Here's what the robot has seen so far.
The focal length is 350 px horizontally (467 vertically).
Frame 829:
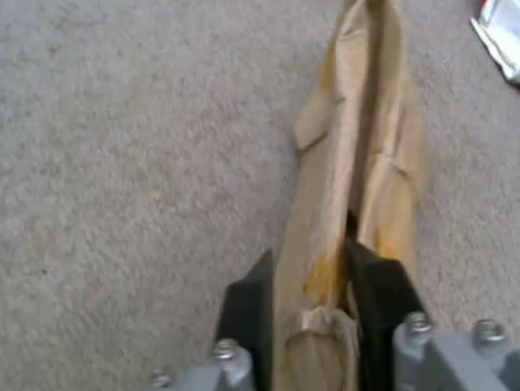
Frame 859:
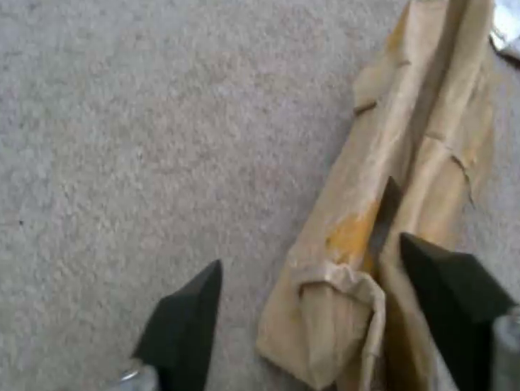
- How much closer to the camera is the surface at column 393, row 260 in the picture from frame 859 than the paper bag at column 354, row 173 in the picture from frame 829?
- 0.029 m
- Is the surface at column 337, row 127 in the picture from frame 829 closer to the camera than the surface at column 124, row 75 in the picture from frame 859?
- yes
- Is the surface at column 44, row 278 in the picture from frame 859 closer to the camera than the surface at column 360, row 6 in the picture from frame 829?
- yes
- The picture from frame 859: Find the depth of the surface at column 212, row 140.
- about 0.180 m
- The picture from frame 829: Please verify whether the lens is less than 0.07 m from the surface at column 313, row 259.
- no
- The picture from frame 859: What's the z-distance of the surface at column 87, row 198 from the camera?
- about 0.154 m
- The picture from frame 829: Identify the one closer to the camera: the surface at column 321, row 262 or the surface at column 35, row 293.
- the surface at column 321, row 262
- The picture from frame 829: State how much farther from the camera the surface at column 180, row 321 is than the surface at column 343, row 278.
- about 0.026 m
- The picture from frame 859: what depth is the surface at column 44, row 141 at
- about 0.163 m
